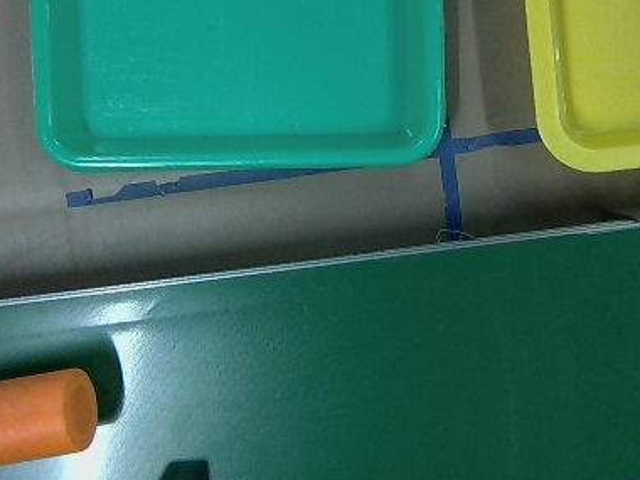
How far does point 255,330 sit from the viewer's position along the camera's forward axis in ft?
1.502

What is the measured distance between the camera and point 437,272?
1.450 ft

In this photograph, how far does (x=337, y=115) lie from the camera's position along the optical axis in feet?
1.652

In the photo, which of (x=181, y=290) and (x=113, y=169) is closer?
(x=181, y=290)

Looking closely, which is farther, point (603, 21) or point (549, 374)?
point (603, 21)

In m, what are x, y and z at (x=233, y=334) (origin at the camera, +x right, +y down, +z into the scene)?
(-0.049, 0.054, 0.459)

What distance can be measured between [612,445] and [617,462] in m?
0.010

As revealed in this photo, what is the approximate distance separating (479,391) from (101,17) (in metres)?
0.331

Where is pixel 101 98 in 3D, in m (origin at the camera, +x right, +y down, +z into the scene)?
(-0.140, -0.092, 0.514)

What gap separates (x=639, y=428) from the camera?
1.452ft

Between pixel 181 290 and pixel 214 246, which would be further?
pixel 214 246

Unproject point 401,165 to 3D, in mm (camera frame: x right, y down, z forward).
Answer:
(53, -48, 505)

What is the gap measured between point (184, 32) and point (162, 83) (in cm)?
3.5

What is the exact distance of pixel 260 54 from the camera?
0.503 metres

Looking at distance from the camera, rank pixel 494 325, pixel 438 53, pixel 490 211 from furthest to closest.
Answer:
pixel 490 211 → pixel 438 53 → pixel 494 325

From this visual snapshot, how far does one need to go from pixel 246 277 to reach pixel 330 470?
0.402ft

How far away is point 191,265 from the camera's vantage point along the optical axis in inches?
20.71

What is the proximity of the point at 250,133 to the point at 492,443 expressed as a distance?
24.2 centimetres

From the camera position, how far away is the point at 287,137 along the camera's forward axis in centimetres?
50.7

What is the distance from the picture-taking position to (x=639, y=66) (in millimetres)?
482

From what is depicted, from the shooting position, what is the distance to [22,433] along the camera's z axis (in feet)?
1.479

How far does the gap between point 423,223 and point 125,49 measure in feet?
0.729

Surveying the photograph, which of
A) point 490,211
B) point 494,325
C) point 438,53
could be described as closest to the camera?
point 494,325
